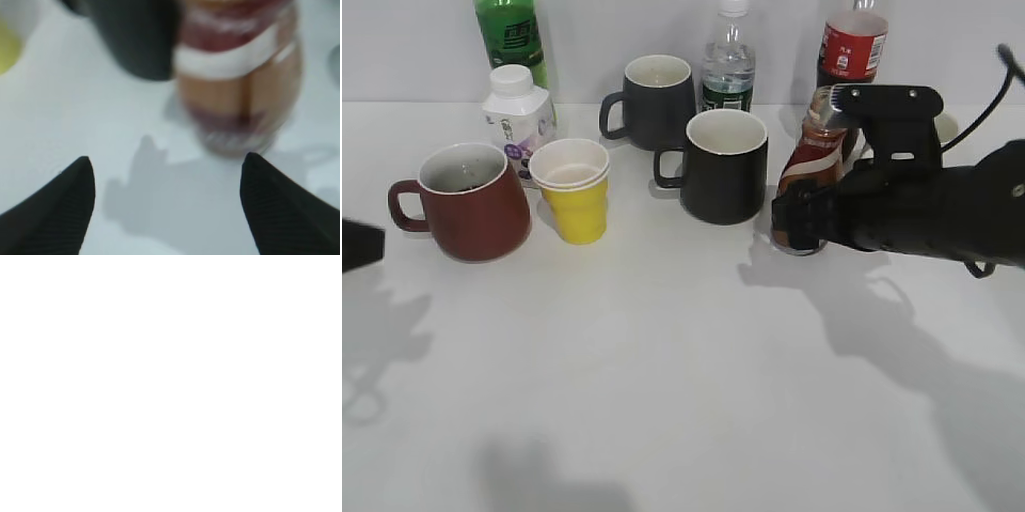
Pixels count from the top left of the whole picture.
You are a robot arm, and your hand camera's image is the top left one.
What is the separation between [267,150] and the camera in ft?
0.511

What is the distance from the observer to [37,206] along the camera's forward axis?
7.9cm

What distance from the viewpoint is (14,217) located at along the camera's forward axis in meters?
0.074

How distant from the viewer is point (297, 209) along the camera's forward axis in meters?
0.076

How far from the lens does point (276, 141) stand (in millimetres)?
157

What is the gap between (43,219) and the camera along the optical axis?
7.4 centimetres

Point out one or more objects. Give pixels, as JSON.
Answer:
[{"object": "coffee bottle", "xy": [238, 84]}]

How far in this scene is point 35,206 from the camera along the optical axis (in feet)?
0.259
